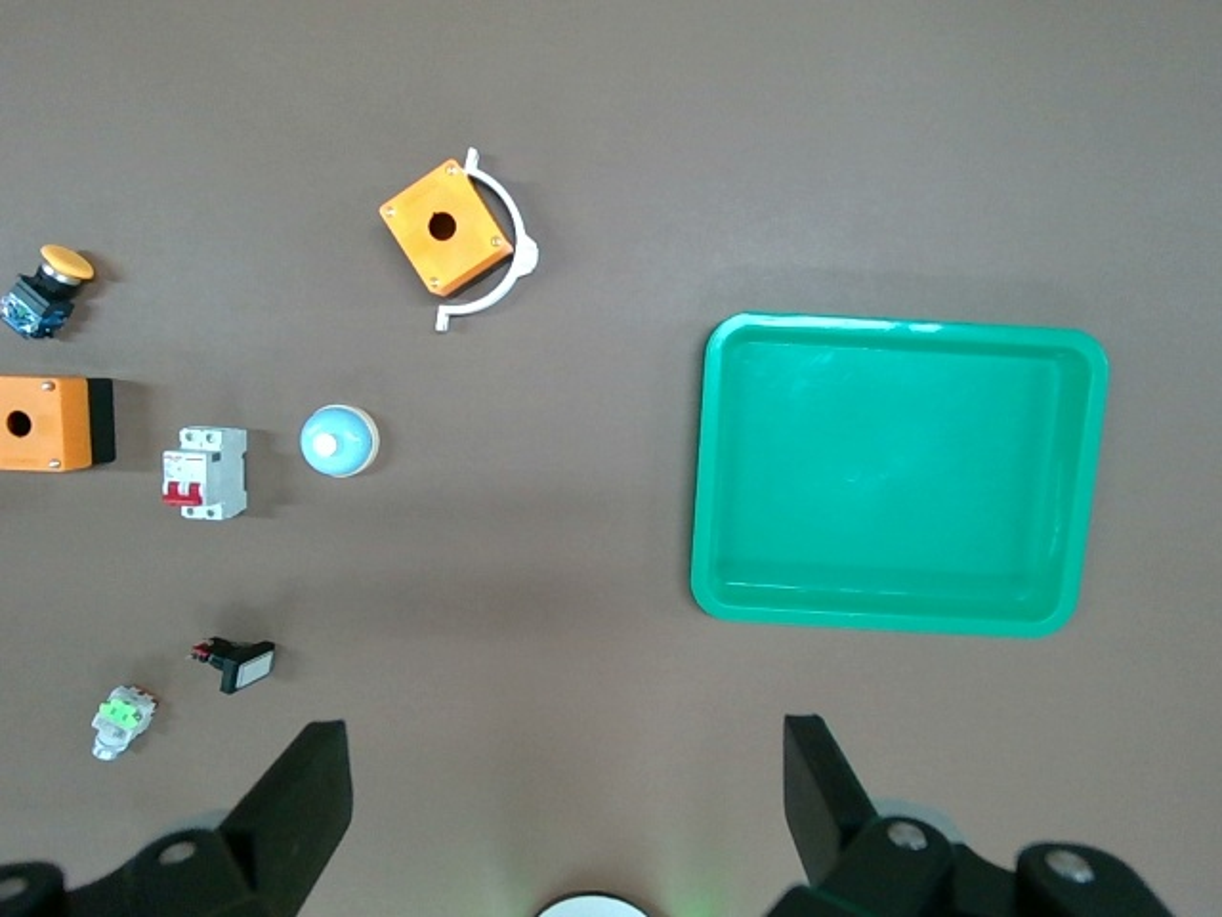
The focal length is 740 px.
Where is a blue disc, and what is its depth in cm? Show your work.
Pixel: (337, 434)
Endpoints: (300, 441), (379, 441)
Span in the image = 379 - 300 = 79 px
Physical span: about 6.3 cm
Distance = focal length * physical span / span in the image = 740 * 6.3 / 79 = 59.0 cm
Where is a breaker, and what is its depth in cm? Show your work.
Pixel: (205, 469)
Endpoints: (205, 426), (205, 518)
Span in the image = 518 - 426 = 92 px
Physical span: about 7.7 cm
Distance = focal length * physical span / span in the image = 740 * 7.7 / 92 = 61.9 cm
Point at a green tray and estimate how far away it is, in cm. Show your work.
Pixel: (898, 472)
Endpoints: (699, 464), (1093, 485)
Span in the image = sqrt((1093 - 699)^2 + (485 - 464)^2) = 395 px
Physical span: about 33.0 cm
Distance = focal length * physical span / span in the image = 740 * 33.0 / 395 = 61.8 cm
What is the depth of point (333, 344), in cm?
65.0
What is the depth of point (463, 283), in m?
0.60
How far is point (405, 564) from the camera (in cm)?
67.4
